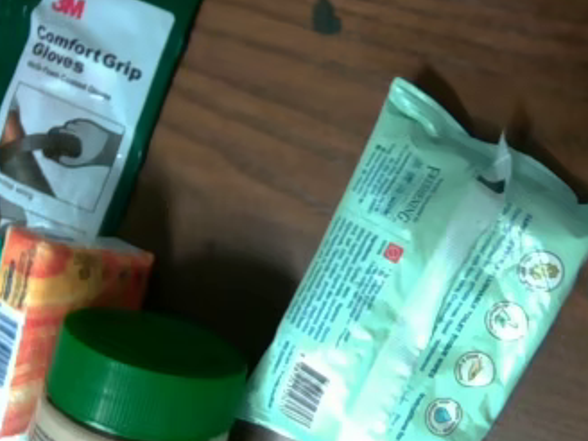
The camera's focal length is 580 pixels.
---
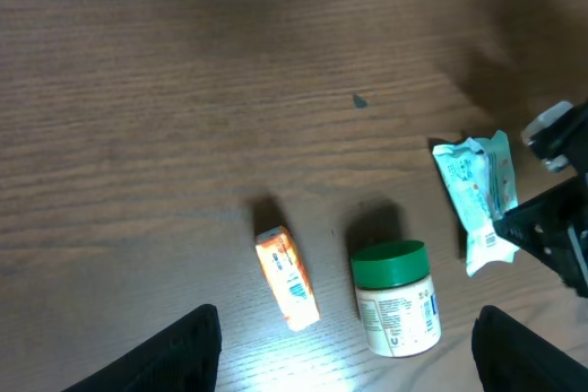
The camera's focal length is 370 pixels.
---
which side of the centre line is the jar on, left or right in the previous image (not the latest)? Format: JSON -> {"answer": "left"}
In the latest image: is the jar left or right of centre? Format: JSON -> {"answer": "right"}
